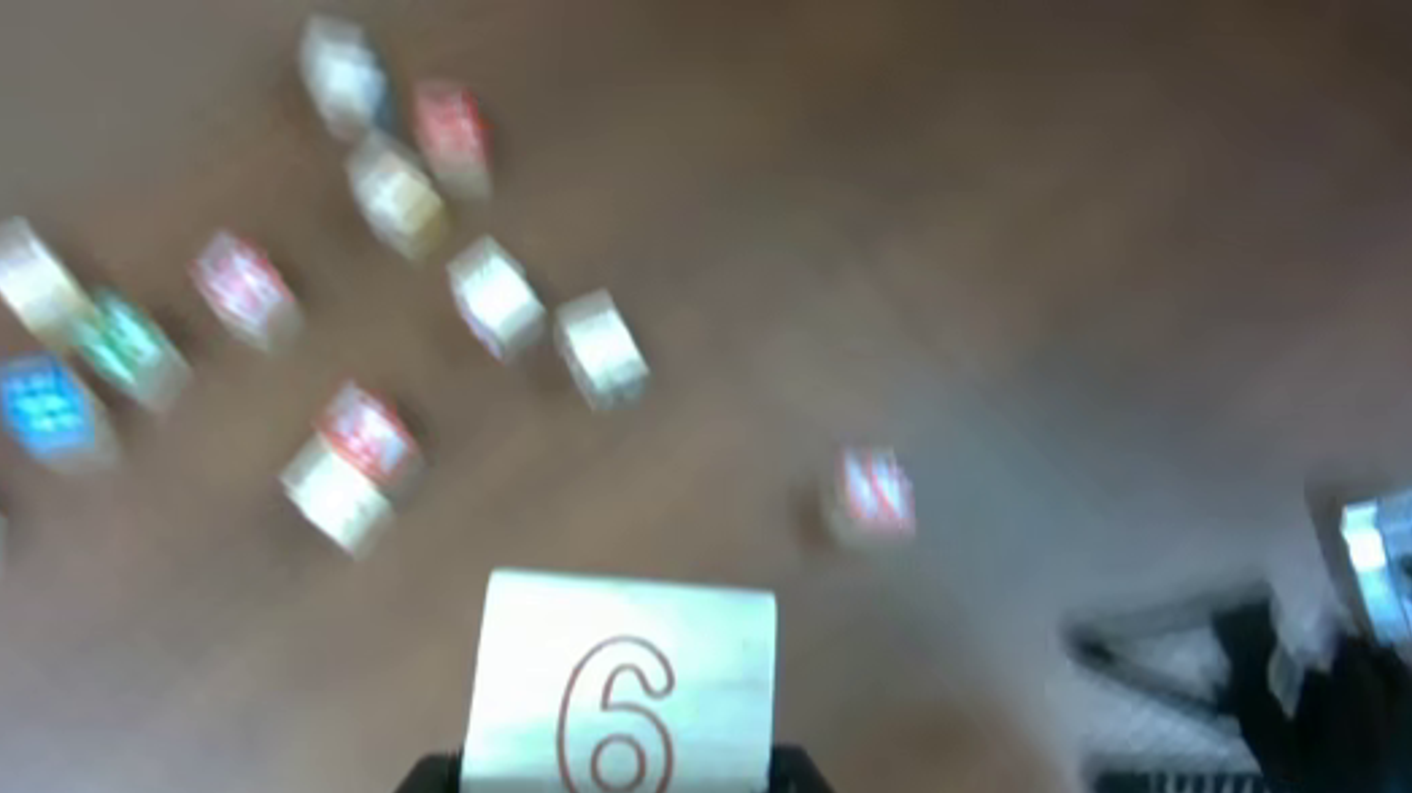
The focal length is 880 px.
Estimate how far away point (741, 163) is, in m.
0.515
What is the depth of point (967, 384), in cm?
48.9
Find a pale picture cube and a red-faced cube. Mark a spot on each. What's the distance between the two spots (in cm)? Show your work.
Pale picture cube: at (47, 298), depth ≈ 42.5 cm
Red-faced cube: at (446, 117), depth ≈ 47.1 cm
Difference across the image ≈ 21.5 cm
Depth difference = 47.1 − 42.5 = 4.6 cm
Distance = √(difference across the image² + depth difference²) = √(21.5² + 4.6²) = 22.0 cm
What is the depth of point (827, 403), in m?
0.478
